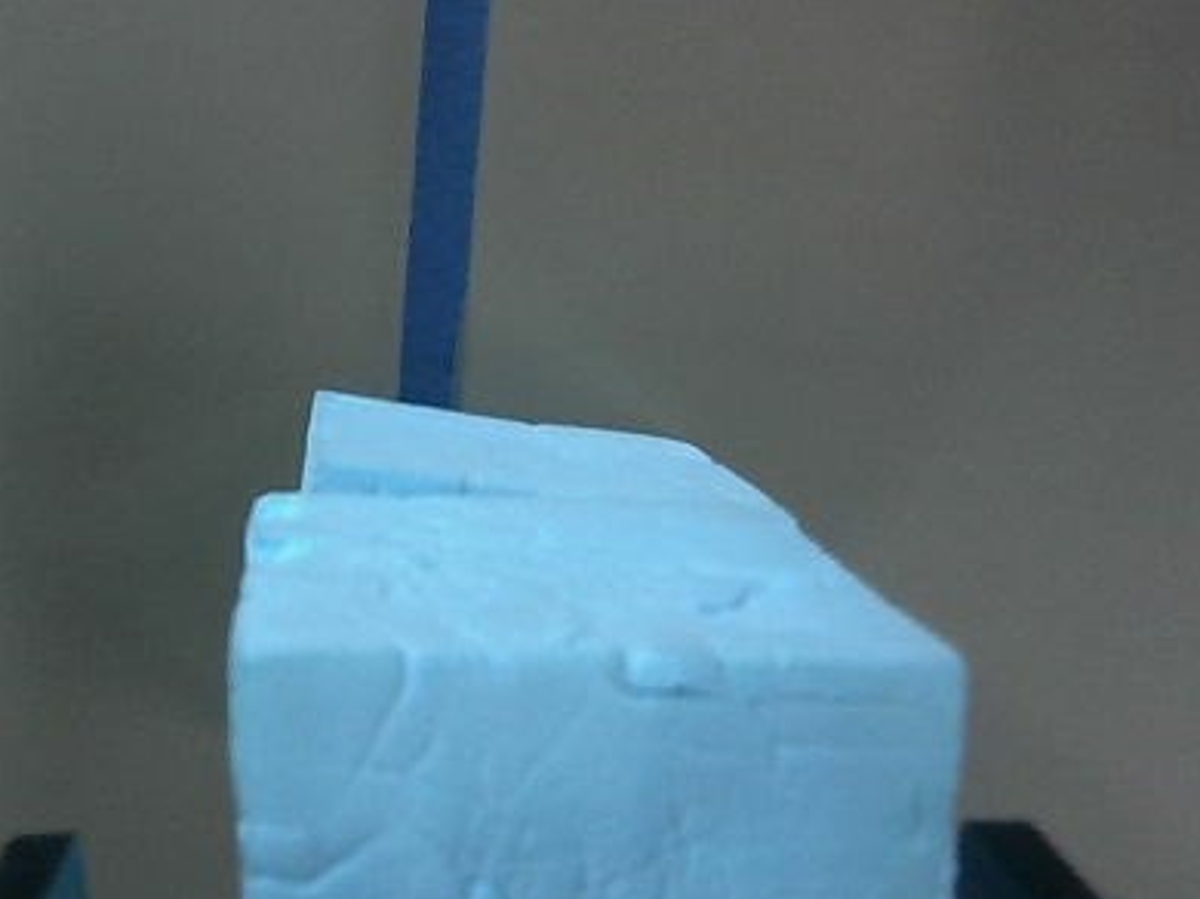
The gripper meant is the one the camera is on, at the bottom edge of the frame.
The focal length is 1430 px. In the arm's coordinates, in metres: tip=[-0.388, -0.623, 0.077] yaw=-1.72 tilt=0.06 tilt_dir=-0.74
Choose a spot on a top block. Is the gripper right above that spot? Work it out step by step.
Top block: at (589, 805)
Going straight down, the gripper lands at: (509, 859)
Offset right in the picture ≈ 0.003 m
Offset up in the picture ≈ 0.023 m
Picture right, in the arm's axes = (cos(yaw), sin(yaw)) = (cos(-1.72), sin(-1.72)) = (-0.149, -0.989)
Picture up, in the arm's axes = (-sin(yaw), cos(yaw)) = (0.989, -0.149)
Move = offset right × picture right + offset up × picture up = 0.003 × (-0.149, -0.989) + 0.023 × (0.989, -0.149) = (0.022, -0.006) m
Target = tip + move = (-0.388, -0.623) + (0.022, -0.006) = (-0.366, -0.629) m
Distance to move = √(0.022² + (-0.006)²) = 0.023 m
Lined up (within 0.02 m)? 0.023 ≥ 0.02, so no
